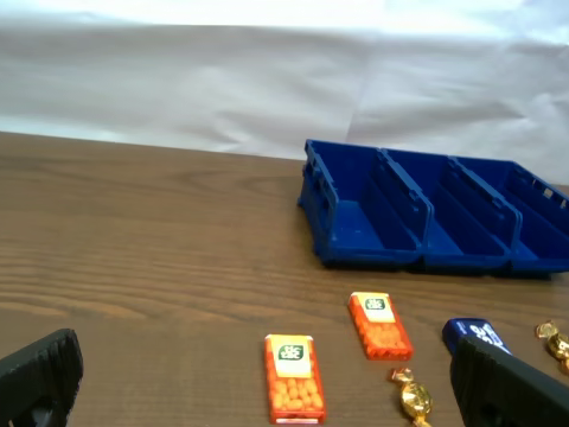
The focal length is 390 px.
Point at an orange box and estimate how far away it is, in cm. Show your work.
Pixel: (296, 396)
Opposite edges: (268, 381), (319, 376)
Apparent size = sqrt((319 - 268)^2 + (381 - 376)^2) = 51 px
Physical size ≈ 3.7 cm
Depth = focal length * physical size / apparent size = 390 * 3.7 / 51 = 28.3 cm
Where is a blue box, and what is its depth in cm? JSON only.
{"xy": [462, 326], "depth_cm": 32.4}
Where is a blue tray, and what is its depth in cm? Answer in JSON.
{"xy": [417, 209], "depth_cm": 38.9}
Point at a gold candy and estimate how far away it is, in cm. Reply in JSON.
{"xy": [415, 396], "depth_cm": 27.3}
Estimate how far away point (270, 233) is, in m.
0.45
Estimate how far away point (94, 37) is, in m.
0.52
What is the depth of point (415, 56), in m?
0.55
